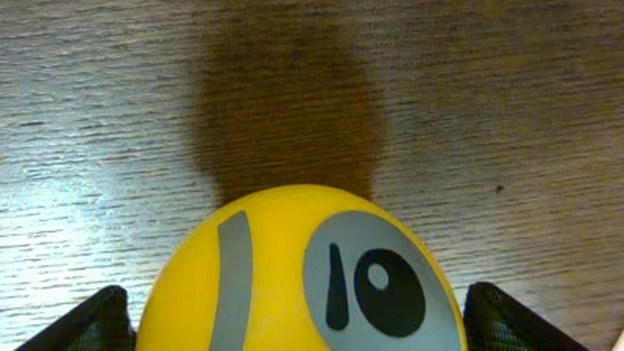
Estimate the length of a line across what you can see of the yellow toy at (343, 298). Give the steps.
Physical span ≈ 5.0 cm
Edges: (150, 298), (454, 298)
Span in pixels = 454 − 150 = 304 px
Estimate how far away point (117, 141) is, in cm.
10.5
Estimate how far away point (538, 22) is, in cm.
9.4
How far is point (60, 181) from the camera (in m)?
0.110
